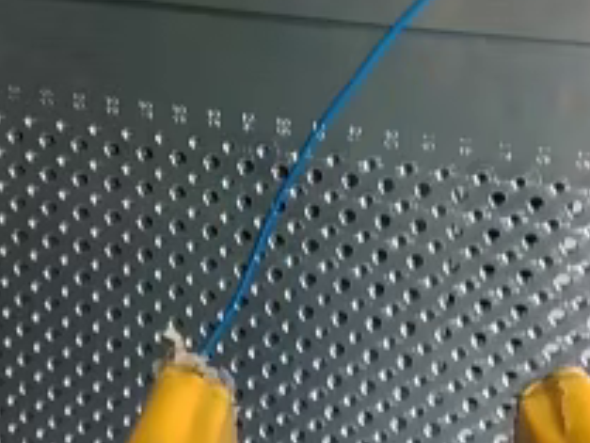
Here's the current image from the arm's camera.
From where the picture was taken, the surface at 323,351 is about 49.1 cm away.
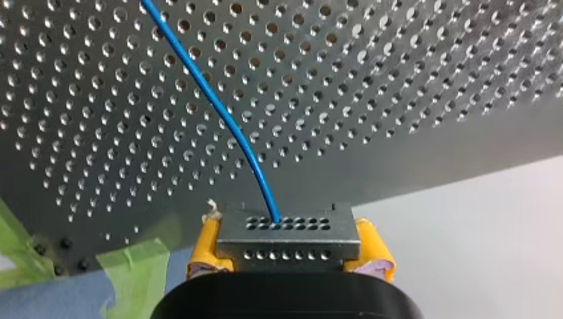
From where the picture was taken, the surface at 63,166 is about 34.7 cm away.
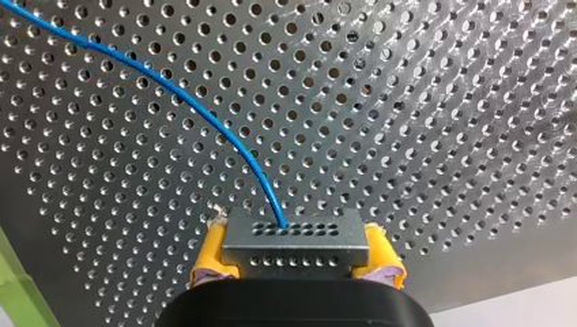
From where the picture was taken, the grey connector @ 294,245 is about 11.5 cm away.
